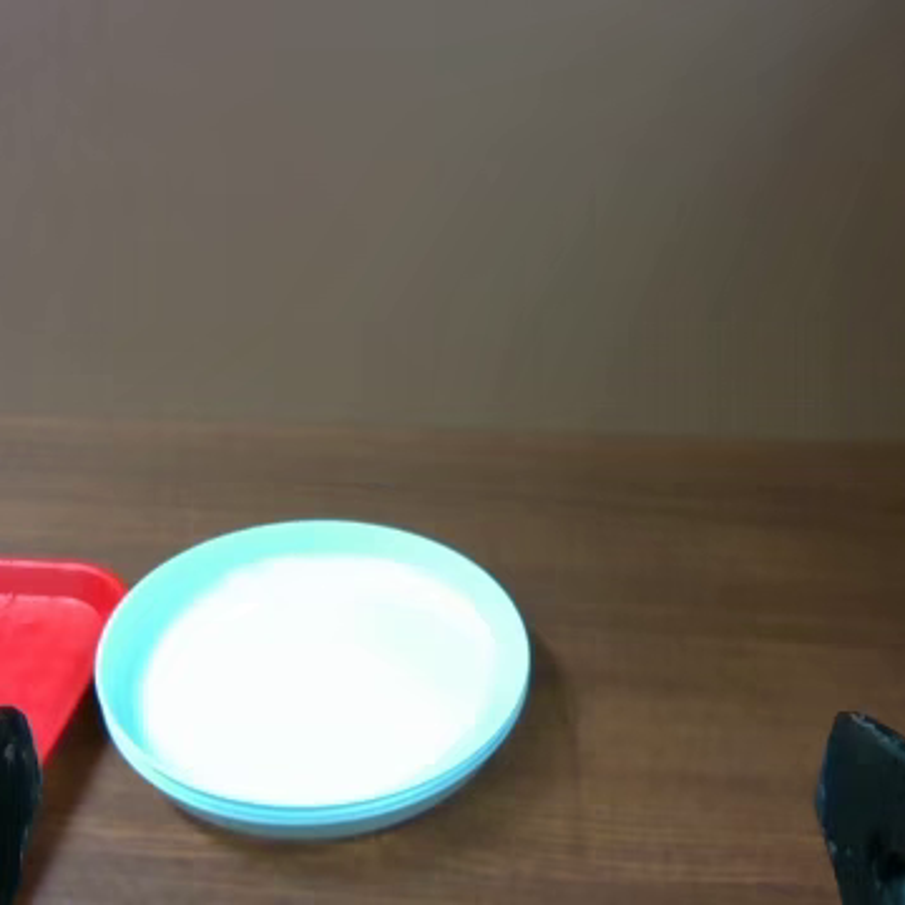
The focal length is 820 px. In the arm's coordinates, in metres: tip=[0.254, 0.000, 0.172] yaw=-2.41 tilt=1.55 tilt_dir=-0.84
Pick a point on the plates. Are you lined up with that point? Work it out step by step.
Plates: pixel (315, 674)
Where the gripper would land if lowered straight down: below the picture
Gap right in the picture ~ -0.045 m
Gap up in the picture ~ 0.212 m
Picture right, in the arm's axes = (cos(yaw), sin(yaw)) = (cos(-2.41), sin(-2.41)) = (-0.744, -0.668)
Picture up, in the arm's axes = (-sin(yaw), cos(yaw)) = (0.668, -0.744)
Move = gap right * picture right + gap up * picture up = -0.045 * (-0.744, -0.668) + 0.212 * (0.668, -0.744) = (0.175, -0.128) m
Target = tip + move = (0.254, 0.000) + (0.175, -0.128) = (0.429, -0.128) m
Length of the move = sqrt(0.175**2 + (-0.128)**2) = 0.217 m
Lined up (within 0.02 m)? 0.217 >= 0.02, so no
